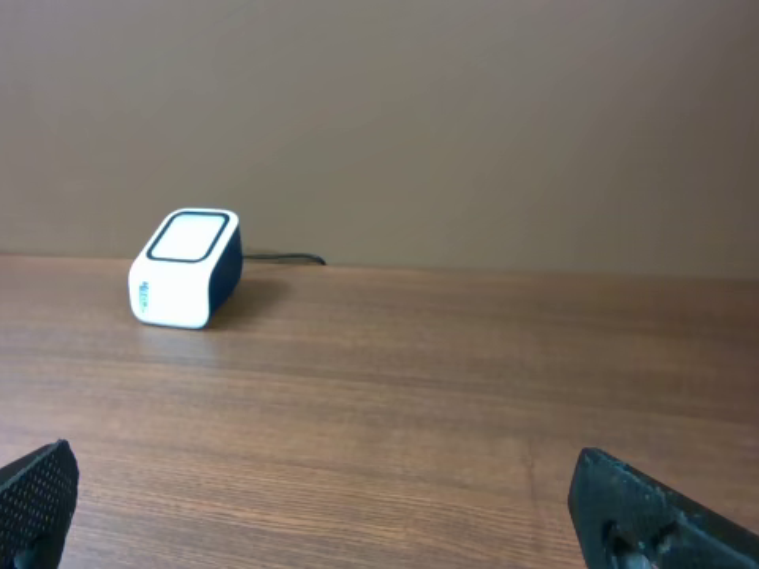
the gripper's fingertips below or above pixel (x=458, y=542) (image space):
above
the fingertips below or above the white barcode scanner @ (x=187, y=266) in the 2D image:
below
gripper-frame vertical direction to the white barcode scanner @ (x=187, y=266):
down
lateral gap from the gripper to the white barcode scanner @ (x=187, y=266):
left 14 centimetres
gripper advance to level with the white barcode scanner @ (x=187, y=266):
39 centimetres
